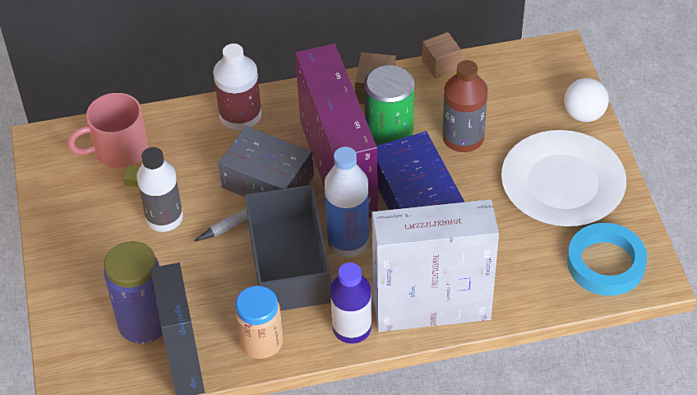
Which lies at the greater depth: the box @ (434, 264) or the ball @ (586, 99)?
=> the ball
Which lies at the greater depth: point (244, 212) or point (214, 58)?
=> point (214, 58)
The marker @ (224, 225) — depth?
=> about 2.1 m
